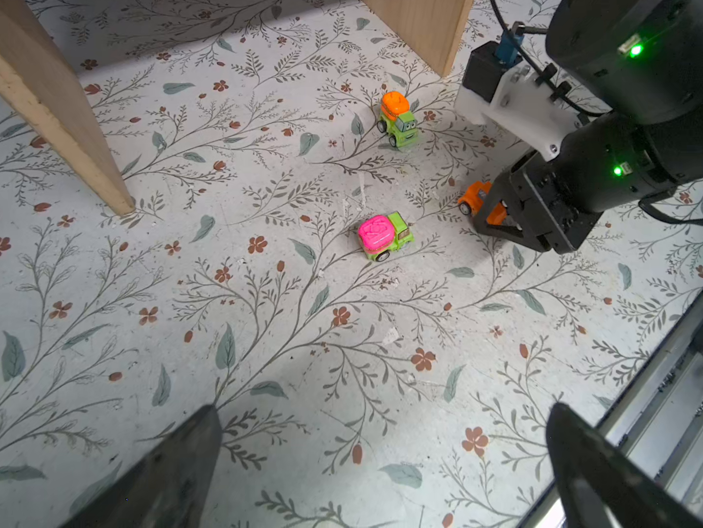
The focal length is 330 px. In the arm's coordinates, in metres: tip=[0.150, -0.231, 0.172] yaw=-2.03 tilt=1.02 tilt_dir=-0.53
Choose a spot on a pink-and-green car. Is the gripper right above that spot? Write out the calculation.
Pink-and-green car: pixel (384, 231)
Going straight down, the gripper lands at: (353, 440)
Error right in the picture ≈ 0.019 m
Error up in the picture ≈ 0.140 m
Picture right, in the arm's axes = (cos(yaw), sin(yaw)) = (cos(-2.03), sin(-2.03)) = (-0.443, -0.896)
Picture up, in the arm's axes = (-sin(yaw), cos(yaw)) = (0.896, -0.443)
Move = error right * picture right + error up * picture up = 0.019 * (-0.443, -0.896) + 0.140 * (0.896, -0.443) = (0.117, -0.079) m
New position = tip + move = (0.150, -0.231) + (0.117, -0.079) = (0.267, -0.310) m
Length of the move = sqrt(0.117^2 + (-0.079)^2) = 0.141 m
Lined up (within 0.02 m)? 0.141 >= 0.02, so no
